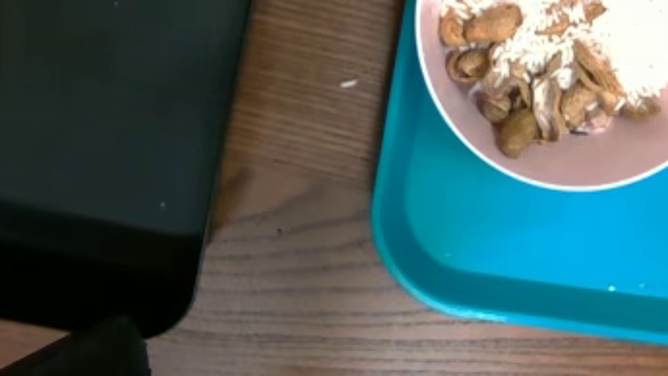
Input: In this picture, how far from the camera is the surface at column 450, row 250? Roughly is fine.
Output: About 28cm.
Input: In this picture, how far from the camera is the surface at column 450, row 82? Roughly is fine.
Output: About 23cm.
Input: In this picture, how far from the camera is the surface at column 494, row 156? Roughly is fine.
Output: About 22cm.
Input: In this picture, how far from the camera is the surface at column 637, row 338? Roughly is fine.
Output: About 27cm.
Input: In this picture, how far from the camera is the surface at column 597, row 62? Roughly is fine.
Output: About 21cm.
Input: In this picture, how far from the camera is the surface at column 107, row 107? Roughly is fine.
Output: About 27cm.
